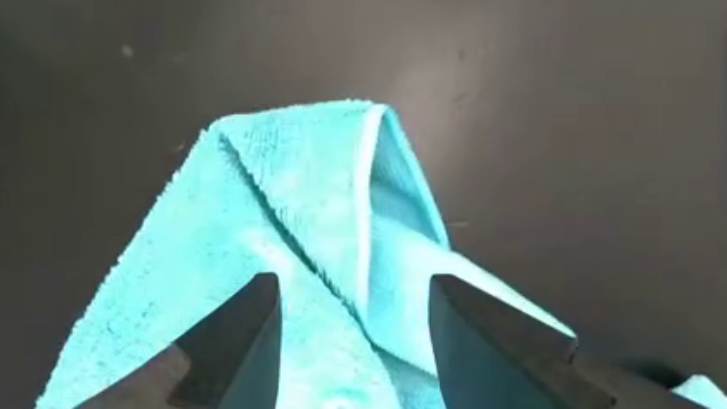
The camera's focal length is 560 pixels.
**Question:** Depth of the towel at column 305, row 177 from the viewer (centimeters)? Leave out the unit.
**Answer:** 21.0

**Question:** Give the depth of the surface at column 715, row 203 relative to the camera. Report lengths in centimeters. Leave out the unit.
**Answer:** 26.9

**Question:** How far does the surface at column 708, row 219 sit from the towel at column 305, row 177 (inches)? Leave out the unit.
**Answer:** 7.4

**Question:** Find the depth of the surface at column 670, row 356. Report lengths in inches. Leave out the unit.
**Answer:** 10.6

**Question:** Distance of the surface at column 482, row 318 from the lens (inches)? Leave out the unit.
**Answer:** 3.4

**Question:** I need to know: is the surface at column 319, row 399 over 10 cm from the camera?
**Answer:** Yes.

